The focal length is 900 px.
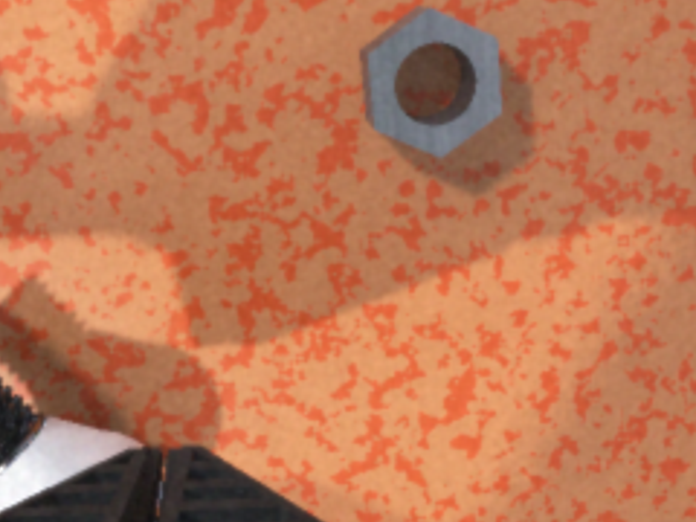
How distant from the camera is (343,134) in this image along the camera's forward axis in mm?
145

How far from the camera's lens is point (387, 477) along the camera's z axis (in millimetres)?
164

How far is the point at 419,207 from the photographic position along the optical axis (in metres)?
0.150

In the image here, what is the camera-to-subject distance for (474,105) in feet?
0.445

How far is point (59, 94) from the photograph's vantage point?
0.453ft

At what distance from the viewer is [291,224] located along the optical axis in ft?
0.487

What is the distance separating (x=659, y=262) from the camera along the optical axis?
157 millimetres

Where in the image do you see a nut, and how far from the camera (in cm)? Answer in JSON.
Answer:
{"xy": [468, 97], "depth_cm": 13.8}

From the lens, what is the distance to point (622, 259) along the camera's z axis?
15.7 cm
